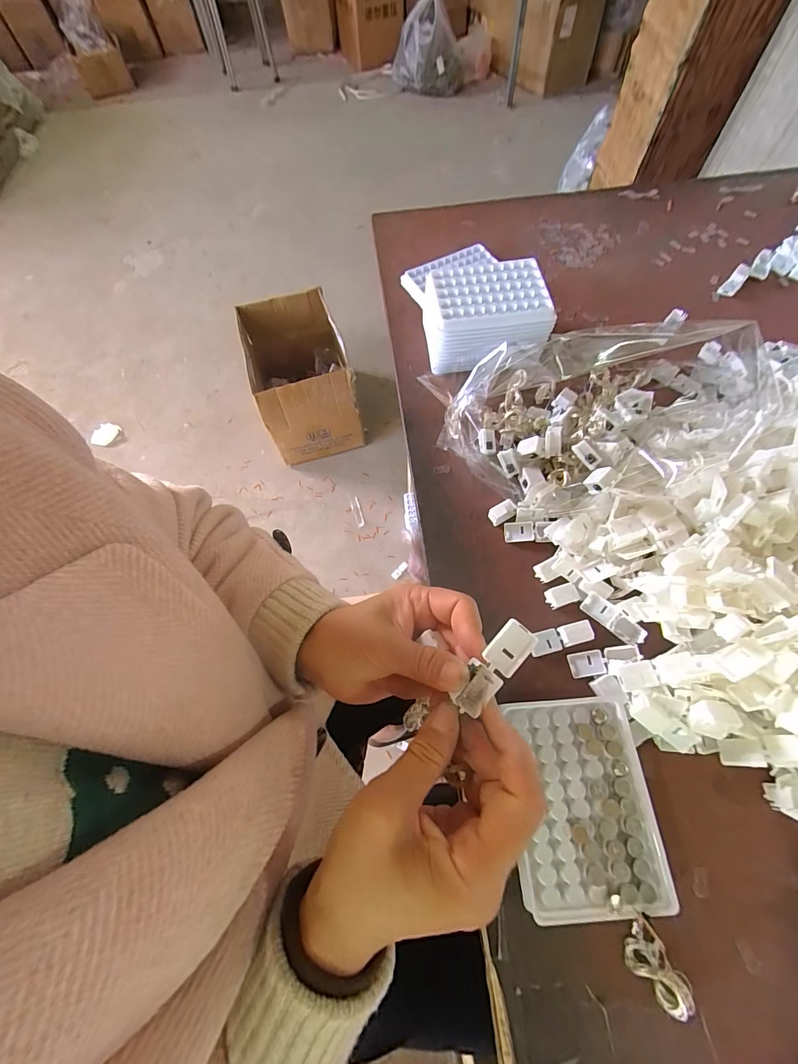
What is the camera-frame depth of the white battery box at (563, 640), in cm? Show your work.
Edge pixels: (532, 650), (595, 634)
True size across the view ≈ 5.6 cm
Size in pixels = √((595 − 532)² + (650 − 634)²) = 65 px
Focal length ≈ 390 px
Distance from the camera = focal length × true size / size in pixels = 390 × 5.6 / 65 = 33.6 cm
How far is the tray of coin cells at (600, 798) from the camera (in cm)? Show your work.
Edge pixels: (578, 698), (603, 922)
True size across the view ≈ 16.5 cm
Size in pixels = √((603 − 578)² + (922 − 698)²) = 225 px
Distance from the camera = focal length × true size / size in pixels = 390 × 16.5 / 225 = 28.6 cm
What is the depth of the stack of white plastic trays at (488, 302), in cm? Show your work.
Edge pixels: (423, 330), (545, 283)
True size across the view ≈ 15.8 cm
Size in pixels = √((545 − 423)² + (330 − 283)²) = 131 px
Distance from the camera = focal length × true size / size in pixels = 390 × 15.8 / 131 = 47.0 cm
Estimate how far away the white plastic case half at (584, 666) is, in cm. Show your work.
Edge pixels: (569, 668), (606, 662)
True size across the view ≈ 3.1 cm
Size in pixels = √((606 − 569)² + (668 − 662)²) = 37 px
Distance from the camera = focal length × true size / size in pixels = 390 × 3.1 / 37 = 32.7 cm
